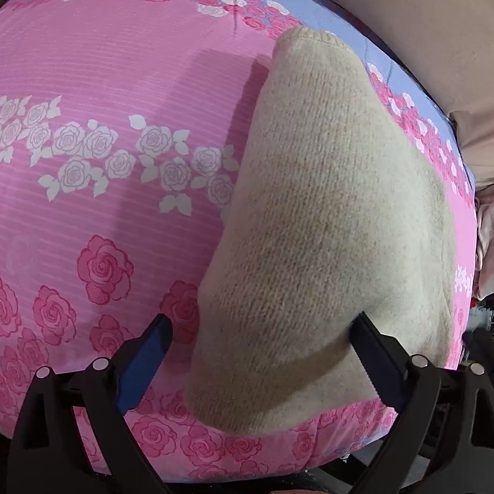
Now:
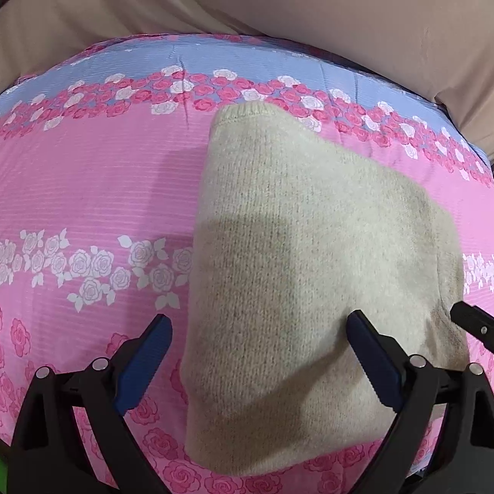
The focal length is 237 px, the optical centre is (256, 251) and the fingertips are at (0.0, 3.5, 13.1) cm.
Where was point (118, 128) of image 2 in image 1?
[154, 12]
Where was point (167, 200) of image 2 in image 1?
[197, 93]
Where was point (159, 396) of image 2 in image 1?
[140, 329]
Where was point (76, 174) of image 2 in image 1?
[90, 43]
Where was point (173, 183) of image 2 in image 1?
[208, 79]
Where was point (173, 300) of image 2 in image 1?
[184, 204]
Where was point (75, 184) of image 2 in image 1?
[87, 53]
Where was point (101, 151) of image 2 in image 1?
[129, 28]
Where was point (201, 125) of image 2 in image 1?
[248, 38]
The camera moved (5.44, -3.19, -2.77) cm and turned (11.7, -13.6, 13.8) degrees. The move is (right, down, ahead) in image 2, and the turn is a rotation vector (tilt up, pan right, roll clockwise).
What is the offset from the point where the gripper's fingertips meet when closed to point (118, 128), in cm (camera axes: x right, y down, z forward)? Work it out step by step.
In image 1: (154, 12)
Lens distortion: too large to triangulate
Depth ≈ 22.1 cm
Right of the camera ≈ -16.6 cm
Down from the camera ≈ -14.7 cm
Offset = (right, down, depth) - fingertips = (-16.6, -14.7, 22.1) - (0.0, 3.5, 13.1) = (-16.6, -18.2, 9.0) cm
Between the fingers? no
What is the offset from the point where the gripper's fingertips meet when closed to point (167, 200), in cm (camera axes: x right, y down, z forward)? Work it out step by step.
In image 1: (197, 93)
Lens distortion: too large to triangulate
Depth ≈ 20.8 cm
Right of the camera ≈ -8.4 cm
Down from the camera ≈ -4.7 cm
Offset = (right, down, depth) - fingertips = (-8.4, -4.7, 20.8) - (0.0, 3.5, 13.1) = (-8.4, -8.2, 7.7) cm
Between the fingers? no
